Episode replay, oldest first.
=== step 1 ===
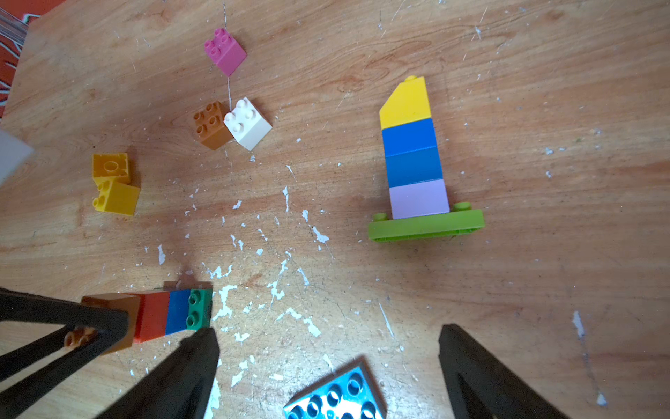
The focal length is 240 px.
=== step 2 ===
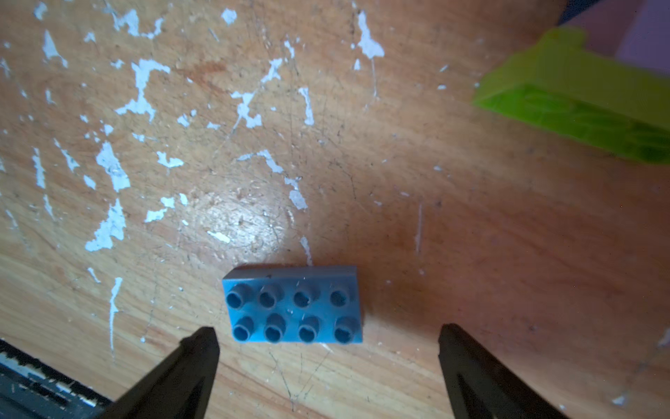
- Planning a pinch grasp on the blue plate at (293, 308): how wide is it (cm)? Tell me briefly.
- Roughly 3 cm.
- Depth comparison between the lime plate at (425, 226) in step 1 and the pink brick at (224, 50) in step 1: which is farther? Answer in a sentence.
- My answer is the pink brick.
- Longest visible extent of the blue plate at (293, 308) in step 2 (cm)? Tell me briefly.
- 6 cm or so.
